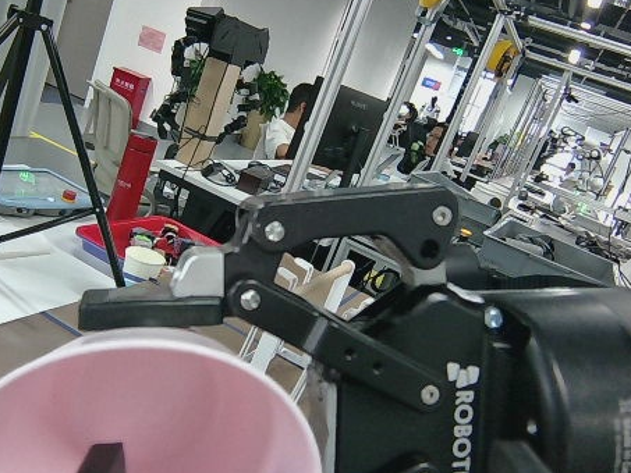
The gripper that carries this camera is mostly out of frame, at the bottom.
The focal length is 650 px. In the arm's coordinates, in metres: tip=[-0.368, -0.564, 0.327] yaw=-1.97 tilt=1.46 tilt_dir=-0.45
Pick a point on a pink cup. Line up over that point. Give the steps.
Pink cup: pixel (223, 463)
Going straight down, the gripper lands at: (309, 472)
Gap right in the picture ~ -0.019 m
Gap up in the picture ~ 0.015 m
Picture right, in the arm's axes = (cos(yaw), sin(yaw)) = (cos(-1.97), sin(-1.97)) = (-0.389, -0.921)
Picture up, in the arm's axes = (-sin(yaw), cos(yaw)) = (0.921, -0.389)
Move = gap right * picture right + gap up * picture up = -0.019 * (-0.389, -0.921) + 0.015 * (0.921, -0.389) = (0.021, 0.012) m
New position = tip + move = (-0.368, -0.564) + (0.021, 0.012) = (-0.347, -0.552) m
Length of the move = sqrt(0.021**2 + 0.012**2) = 0.024 m
Already lined up (within 0.02 m)? 0.024 >= 0.02, so no
